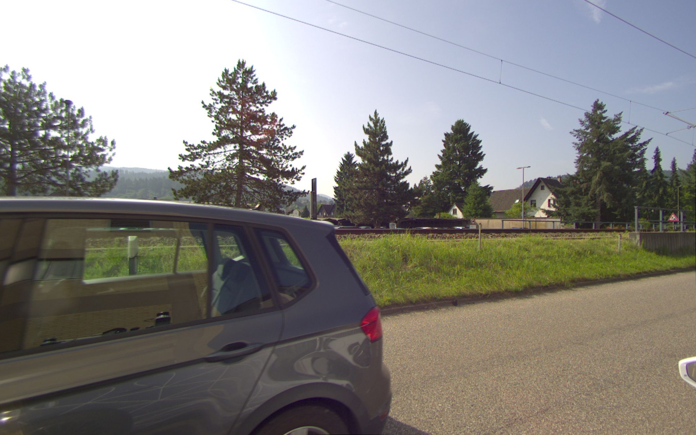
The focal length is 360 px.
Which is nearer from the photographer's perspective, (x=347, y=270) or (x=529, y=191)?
(x=347, y=270)

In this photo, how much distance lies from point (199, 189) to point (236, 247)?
71.9ft

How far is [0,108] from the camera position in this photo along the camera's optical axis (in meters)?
15.9

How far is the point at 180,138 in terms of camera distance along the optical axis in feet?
75.0

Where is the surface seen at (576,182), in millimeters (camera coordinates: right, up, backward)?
(33420, 5362, -52692)

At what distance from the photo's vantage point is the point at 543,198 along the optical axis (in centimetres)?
6330

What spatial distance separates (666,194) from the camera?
63343mm

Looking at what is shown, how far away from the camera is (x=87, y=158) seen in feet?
65.8

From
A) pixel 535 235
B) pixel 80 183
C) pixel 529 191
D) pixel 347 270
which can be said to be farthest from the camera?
pixel 529 191

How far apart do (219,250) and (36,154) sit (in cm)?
2352

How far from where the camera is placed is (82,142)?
21.2 metres

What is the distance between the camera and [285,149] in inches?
1003

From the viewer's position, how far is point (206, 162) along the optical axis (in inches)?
903

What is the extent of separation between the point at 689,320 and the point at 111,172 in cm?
2615

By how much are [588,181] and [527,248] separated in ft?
153

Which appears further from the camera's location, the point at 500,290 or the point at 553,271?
the point at 553,271

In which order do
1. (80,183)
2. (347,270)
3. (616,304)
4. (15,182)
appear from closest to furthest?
1. (347,270)
2. (616,304)
3. (15,182)
4. (80,183)

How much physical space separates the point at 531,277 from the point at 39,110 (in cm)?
2244

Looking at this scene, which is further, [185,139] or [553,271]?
[185,139]

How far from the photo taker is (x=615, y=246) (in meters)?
12.4

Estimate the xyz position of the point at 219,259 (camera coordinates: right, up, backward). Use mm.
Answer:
(-714, -203, -1939)

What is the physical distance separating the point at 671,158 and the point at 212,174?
77055mm

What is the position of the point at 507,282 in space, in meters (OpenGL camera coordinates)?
(3.35, -1.28, -7.64)
